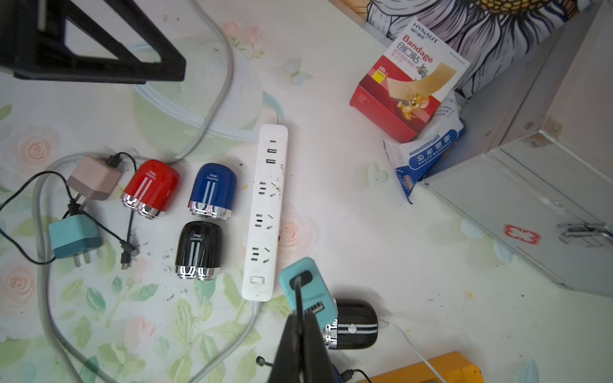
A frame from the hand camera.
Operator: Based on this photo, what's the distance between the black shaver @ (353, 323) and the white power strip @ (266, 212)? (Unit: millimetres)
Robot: 172
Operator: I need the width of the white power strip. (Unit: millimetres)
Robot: 41
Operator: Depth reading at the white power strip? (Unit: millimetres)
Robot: 289
